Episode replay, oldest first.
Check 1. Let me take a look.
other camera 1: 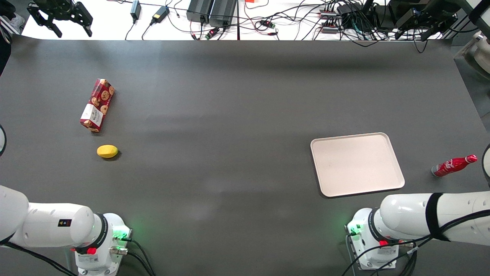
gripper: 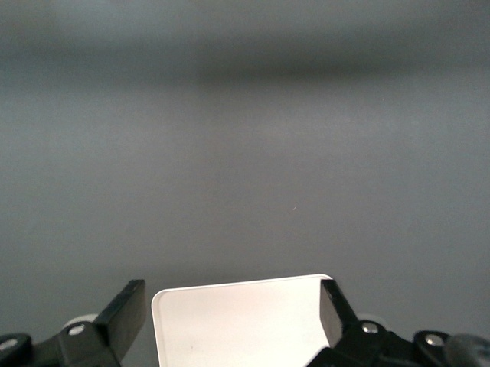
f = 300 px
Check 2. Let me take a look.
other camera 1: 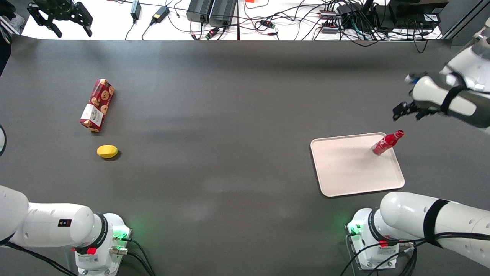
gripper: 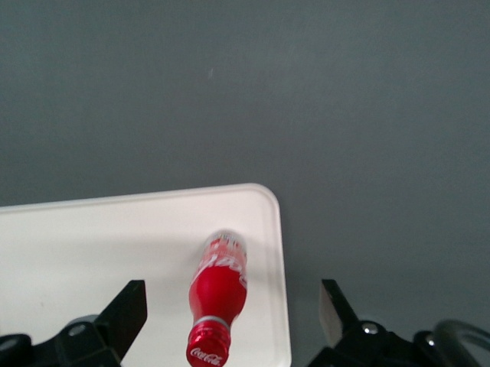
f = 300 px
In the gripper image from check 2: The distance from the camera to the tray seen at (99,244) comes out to 36.0 centimeters.
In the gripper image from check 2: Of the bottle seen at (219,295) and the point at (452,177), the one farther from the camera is the point at (452,177).
